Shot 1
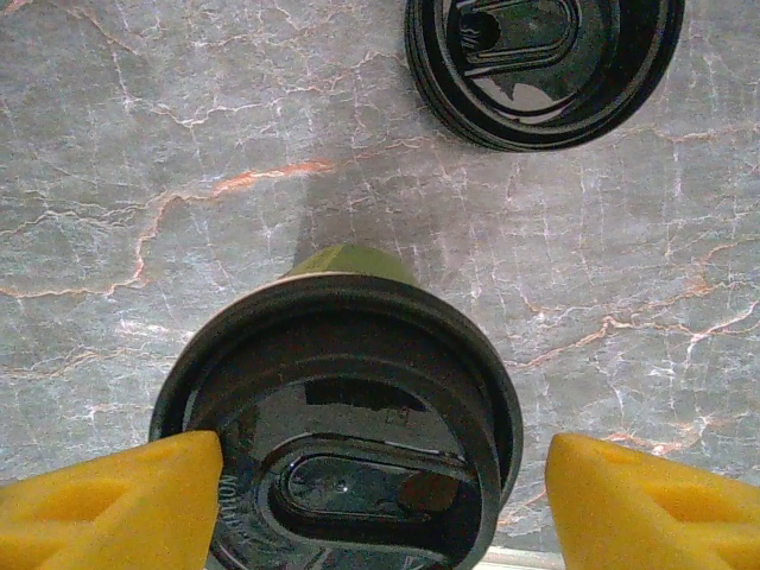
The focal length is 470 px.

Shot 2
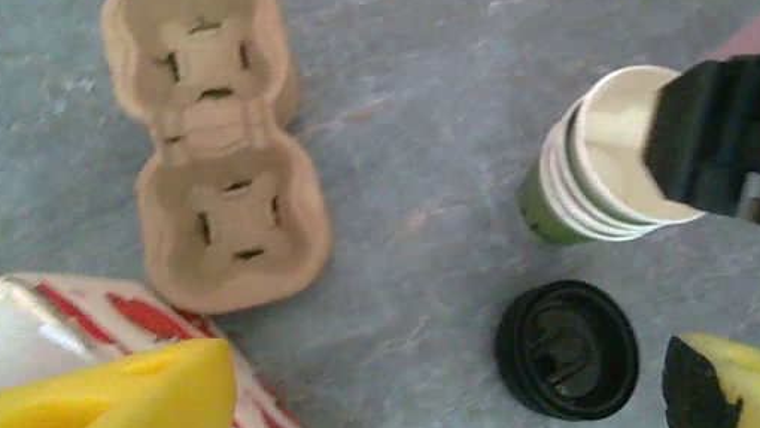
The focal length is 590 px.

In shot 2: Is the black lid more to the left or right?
right
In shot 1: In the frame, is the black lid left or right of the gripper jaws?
right
